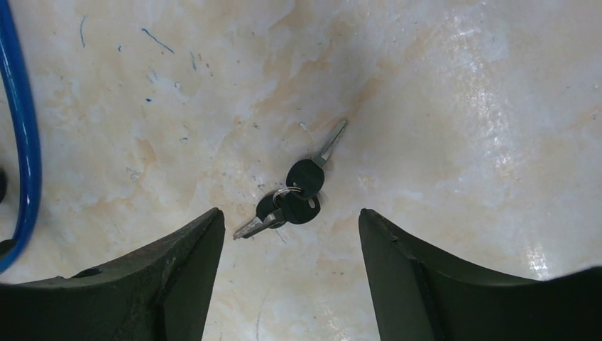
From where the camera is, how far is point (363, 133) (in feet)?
0.584

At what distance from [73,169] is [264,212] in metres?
0.164

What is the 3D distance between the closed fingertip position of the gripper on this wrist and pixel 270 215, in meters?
0.049

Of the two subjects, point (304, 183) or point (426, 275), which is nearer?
point (426, 275)

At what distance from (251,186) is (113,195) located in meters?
0.121

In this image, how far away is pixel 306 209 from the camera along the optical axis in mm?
194

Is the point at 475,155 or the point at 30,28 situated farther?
the point at 30,28

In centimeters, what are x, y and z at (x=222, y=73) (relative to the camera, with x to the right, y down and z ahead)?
(-4.7, -6.0, 18.4)

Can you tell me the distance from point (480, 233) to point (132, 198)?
247 mm

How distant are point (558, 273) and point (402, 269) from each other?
0.156 m

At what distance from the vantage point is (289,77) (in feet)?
0.578

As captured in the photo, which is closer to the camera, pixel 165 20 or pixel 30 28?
pixel 165 20

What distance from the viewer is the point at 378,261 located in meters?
0.117

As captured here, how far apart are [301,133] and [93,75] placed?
149 mm

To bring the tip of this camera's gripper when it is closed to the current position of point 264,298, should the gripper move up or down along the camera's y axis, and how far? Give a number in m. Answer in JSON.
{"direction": "down", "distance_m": 0.080}

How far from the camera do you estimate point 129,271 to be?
0.243 feet

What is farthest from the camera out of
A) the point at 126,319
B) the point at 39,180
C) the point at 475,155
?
the point at 39,180

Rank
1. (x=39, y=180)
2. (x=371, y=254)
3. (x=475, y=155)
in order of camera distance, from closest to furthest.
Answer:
(x=371, y=254)
(x=475, y=155)
(x=39, y=180)

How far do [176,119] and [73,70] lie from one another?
82mm

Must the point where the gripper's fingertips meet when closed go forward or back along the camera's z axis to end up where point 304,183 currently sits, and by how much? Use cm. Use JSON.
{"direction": "forward", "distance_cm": 3.9}

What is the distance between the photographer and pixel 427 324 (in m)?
0.074

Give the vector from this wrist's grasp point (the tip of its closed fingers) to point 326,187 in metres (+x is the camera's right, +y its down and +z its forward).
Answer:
(0.020, -0.011, 0.047)

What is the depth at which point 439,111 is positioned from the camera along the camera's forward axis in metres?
0.164

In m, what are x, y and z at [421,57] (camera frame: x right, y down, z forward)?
(0.061, -0.059, 0.156)

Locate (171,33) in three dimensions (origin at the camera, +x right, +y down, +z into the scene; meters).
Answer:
(-0.078, -0.084, 0.183)

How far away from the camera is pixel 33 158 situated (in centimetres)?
24.0

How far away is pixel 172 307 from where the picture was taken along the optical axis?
87 mm
